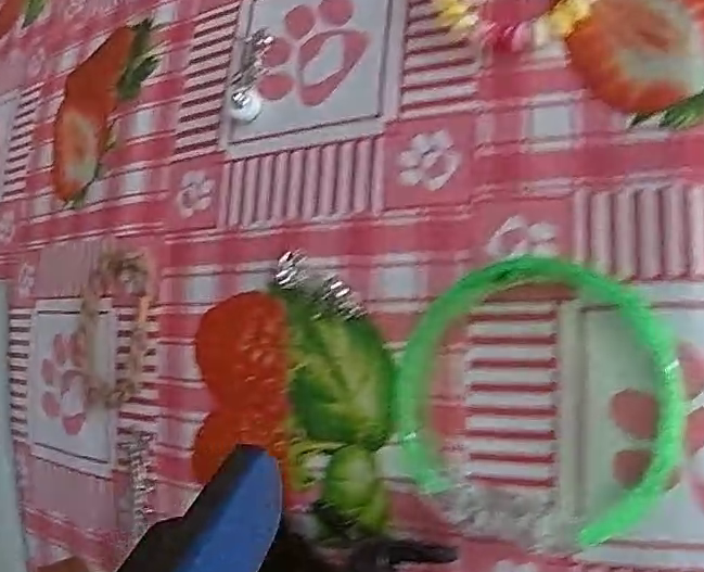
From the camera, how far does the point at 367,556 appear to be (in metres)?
0.175

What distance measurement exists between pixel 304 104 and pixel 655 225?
126 millimetres

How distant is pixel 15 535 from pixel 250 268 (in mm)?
203

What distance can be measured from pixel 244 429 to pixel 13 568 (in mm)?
180

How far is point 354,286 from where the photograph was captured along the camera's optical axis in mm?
205

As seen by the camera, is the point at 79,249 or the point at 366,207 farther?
the point at 79,249

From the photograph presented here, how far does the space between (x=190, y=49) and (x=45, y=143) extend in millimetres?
113

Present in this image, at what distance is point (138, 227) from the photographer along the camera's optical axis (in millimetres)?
265

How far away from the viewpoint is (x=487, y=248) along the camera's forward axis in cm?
18.3

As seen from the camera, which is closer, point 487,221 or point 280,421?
point 487,221

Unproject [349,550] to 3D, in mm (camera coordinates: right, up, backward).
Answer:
(-3, -74, -177)

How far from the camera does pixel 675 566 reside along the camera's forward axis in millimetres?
144

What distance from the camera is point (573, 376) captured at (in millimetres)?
165

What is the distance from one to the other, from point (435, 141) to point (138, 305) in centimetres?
13.7

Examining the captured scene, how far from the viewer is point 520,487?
0.556 ft

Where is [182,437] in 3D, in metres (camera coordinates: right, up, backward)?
(-0.064, -0.055, -0.239)

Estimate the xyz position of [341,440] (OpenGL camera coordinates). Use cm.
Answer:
(-0.4, -4.7, -20.1)

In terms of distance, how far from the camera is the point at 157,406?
0.813 ft

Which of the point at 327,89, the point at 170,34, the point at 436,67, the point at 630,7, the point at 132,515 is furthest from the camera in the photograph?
the point at 170,34

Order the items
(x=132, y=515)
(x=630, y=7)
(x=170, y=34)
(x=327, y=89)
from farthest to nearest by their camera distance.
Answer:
(x=170, y=34)
(x=132, y=515)
(x=327, y=89)
(x=630, y=7)

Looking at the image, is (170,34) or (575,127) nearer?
(575,127)

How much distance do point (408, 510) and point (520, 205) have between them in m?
0.093

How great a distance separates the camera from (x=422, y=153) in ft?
0.650
